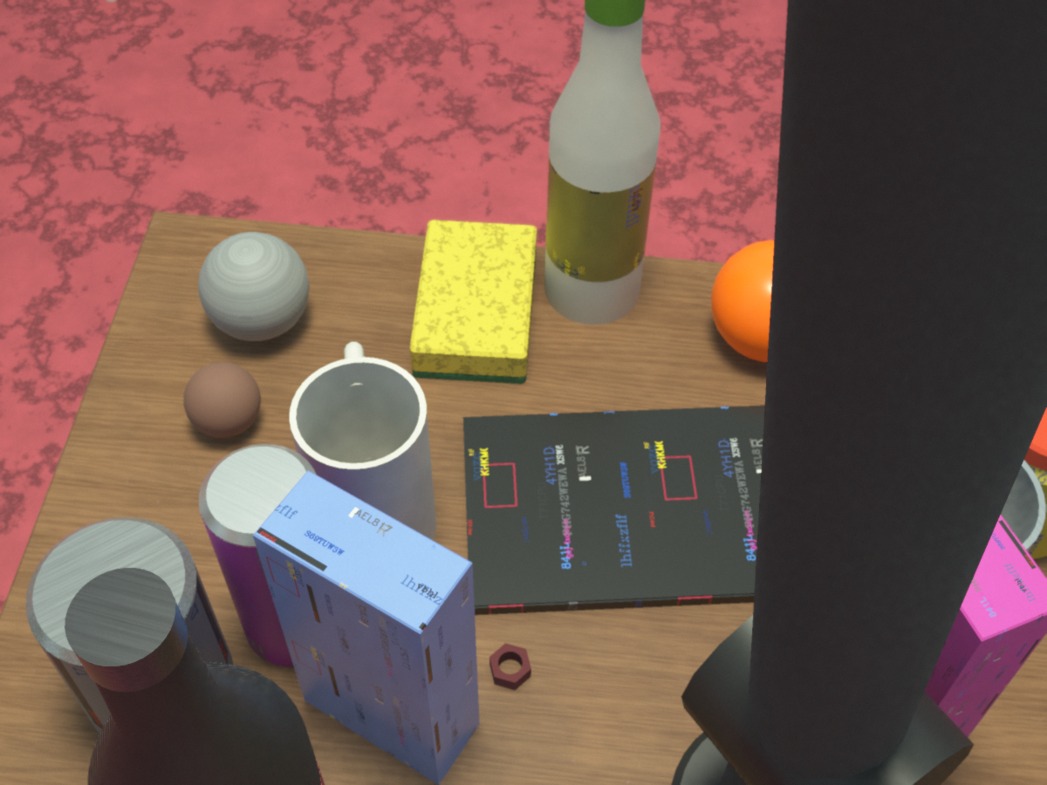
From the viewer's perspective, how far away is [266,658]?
2.202 feet

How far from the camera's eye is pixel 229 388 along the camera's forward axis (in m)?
0.73

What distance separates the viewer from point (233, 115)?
5.904 ft

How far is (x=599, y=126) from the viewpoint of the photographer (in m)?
0.69

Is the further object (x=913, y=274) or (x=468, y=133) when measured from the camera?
(x=468, y=133)

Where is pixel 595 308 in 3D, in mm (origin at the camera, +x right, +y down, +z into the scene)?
(44, -51, 798)

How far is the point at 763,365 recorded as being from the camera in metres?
0.79

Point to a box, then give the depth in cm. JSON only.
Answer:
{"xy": [375, 623], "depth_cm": 52.4}

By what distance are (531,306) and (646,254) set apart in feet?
2.85

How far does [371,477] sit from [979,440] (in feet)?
1.33

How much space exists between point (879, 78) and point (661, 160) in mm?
1606

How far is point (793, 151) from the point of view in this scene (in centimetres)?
21.3

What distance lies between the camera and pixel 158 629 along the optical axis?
361mm

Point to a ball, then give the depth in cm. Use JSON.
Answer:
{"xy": [222, 399], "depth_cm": 72.8}

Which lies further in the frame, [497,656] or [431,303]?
[431,303]

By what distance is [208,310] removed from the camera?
0.77 metres

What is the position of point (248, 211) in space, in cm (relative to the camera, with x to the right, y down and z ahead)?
(-35.3, -23.2, 169.5)

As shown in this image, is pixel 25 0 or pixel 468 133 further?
pixel 25 0

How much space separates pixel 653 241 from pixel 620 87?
1.00 meters
